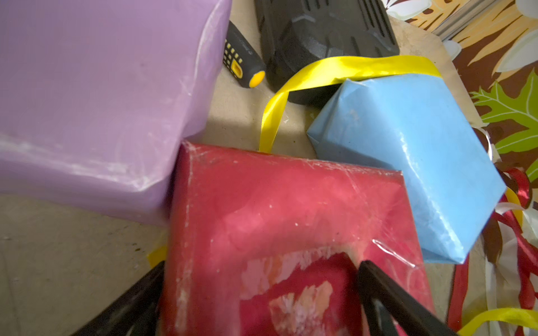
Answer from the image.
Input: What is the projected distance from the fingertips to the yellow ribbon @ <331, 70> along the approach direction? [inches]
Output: 3.7
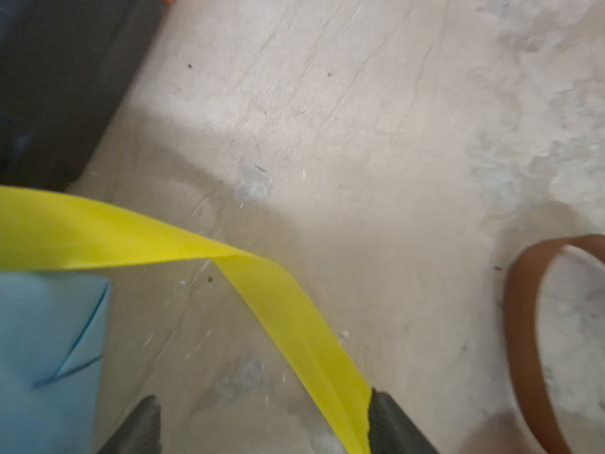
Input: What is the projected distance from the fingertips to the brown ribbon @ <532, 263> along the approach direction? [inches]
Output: 2.0
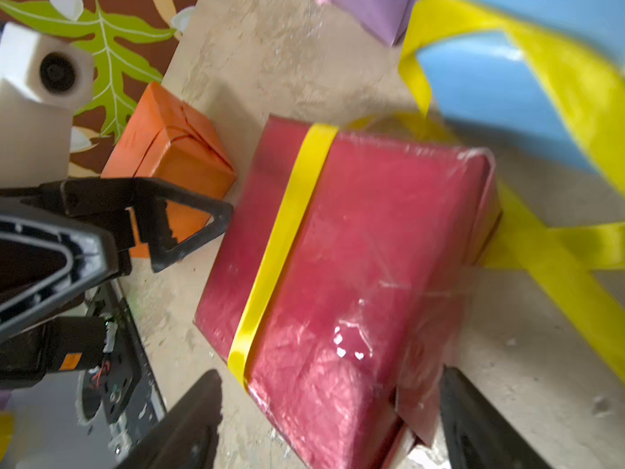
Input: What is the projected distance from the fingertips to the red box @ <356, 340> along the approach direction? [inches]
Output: 0.9
